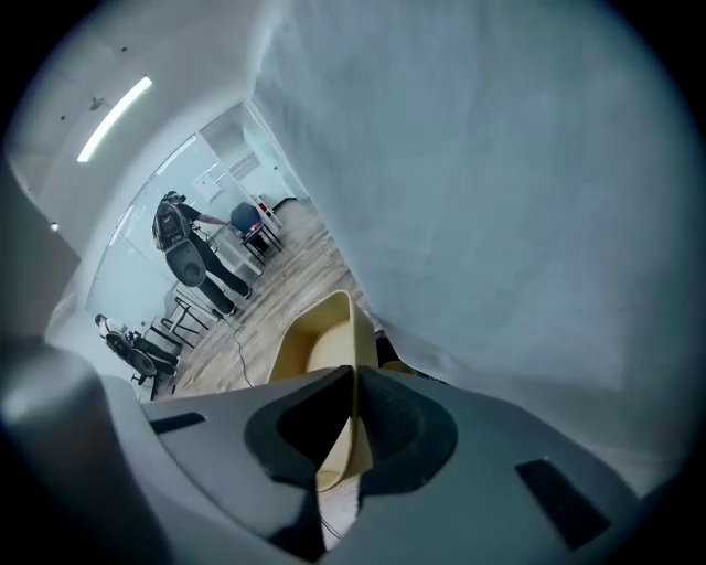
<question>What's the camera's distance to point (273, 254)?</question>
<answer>Maybe 87.5 in.</answer>
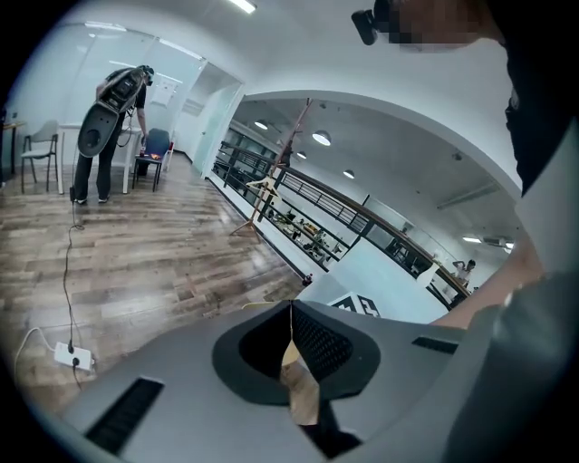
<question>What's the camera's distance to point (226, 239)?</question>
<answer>Maybe 56.2 in.</answer>
